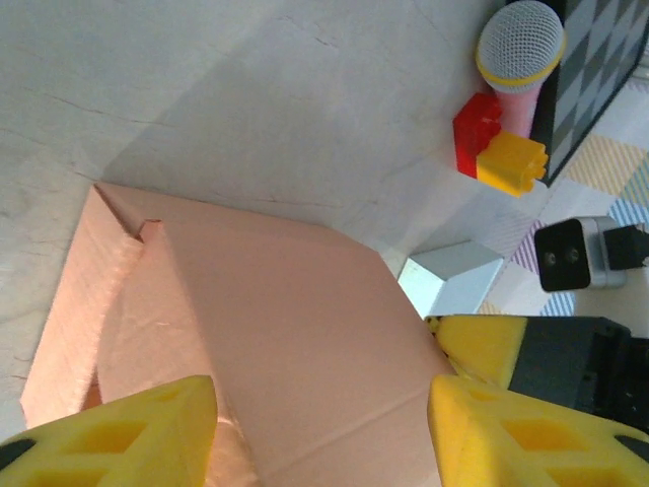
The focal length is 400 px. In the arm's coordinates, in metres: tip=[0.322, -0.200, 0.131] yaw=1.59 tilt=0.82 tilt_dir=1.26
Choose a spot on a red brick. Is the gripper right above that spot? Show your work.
Red brick: pixel (477, 126)
Where the gripper would land: (214, 298)
Error right in the image ≈ 0.246 m
Error up in the image ≈ -0.034 m (measured parallel to the ground, though from here the point appears above the landing spot)
Image right, in the arm's axes = (cos(yaw), sin(yaw)) = (cos(1.59), sin(1.59)) = (-0.019, 1.000)
Image up, in the arm's axes = (-sin(yaw), cos(yaw)) = (-1.000, -0.019)
Move = error right · image right + error up · image up = 0.246 · (-0.019, 1.000) + (-0.034) · (-1.000, -0.019) = (0.029, 0.247) m
Goal = tip + move = (0.322, -0.200) + (0.029, 0.247) = (0.351, 0.047) m
Length of the move = √(0.029² + 0.247²) = 0.249 m
Lined up (within 0.02 m)? 0.249 ≥ 0.02, so no
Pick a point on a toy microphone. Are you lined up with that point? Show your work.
Toy microphone: pixel (519, 46)
Where the gripper would land: (214, 298)
Error right in the image ≈ 0.239 m
Error up in the image ≈ 0.025 m
Image right, in the arm's axes = (cos(yaw), sin(yaw)) = (cos(1.59), sin(1.59)) = (-0.019, 1.000)
Image up, in the arm's axes = (-sin(yaw), cos(yaw)) = (-1.000, -0.019)
Move = error right · image right + error up · image up = 0.239 · (-0.019, 1.000) + 0.025 · (-1.000, -0.019) = (-0.030, 0.239) m
Goal = tip + move = (0.322, -0.200) + (-0.030, 0.239) = (0.292, 0.039) m
Length of the move = √((-0.030)² + 0.239²) = 0.241 m
Lined up (within 0.02 m)? 0.241 ≥ 0.02, so no
